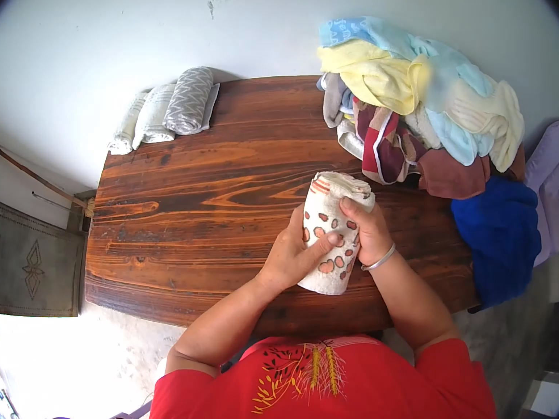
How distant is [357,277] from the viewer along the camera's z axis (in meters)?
0.366

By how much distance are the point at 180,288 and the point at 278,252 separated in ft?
0.729

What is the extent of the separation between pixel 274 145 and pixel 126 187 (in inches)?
14.99

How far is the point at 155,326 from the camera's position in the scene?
3.540 ft

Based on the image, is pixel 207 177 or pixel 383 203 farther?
pixel 207 177

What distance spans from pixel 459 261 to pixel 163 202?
25.47 inches

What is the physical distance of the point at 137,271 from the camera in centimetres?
39.3

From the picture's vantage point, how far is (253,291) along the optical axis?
0.964 ft

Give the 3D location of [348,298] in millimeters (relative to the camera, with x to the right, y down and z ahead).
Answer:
(118, 151, 346)

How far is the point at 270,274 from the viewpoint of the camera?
0.296m

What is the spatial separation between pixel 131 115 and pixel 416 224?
72.0 centimetres

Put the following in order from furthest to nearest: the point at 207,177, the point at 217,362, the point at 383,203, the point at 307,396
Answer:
the point at 207,177 > the point at 383,203 > the point at 217,362 > the point at 307,396

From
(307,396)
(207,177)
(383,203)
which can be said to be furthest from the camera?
(207,177)

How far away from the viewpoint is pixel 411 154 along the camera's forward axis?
33.3 cm

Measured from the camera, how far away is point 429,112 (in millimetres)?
314

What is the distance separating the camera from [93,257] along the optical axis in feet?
1.357

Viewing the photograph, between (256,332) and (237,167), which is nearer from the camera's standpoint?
(256,332)

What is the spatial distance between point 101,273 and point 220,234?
34.3 cm

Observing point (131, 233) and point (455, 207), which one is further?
point (131, 233)

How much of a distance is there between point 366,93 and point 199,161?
14.22 inches

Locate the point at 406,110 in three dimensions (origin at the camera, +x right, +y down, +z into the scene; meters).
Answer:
(0.229, -0.181, 0.327)

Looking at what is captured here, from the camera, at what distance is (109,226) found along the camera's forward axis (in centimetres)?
43.2

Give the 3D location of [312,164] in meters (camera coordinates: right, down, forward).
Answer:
(0.064, -0.090, 0.434)
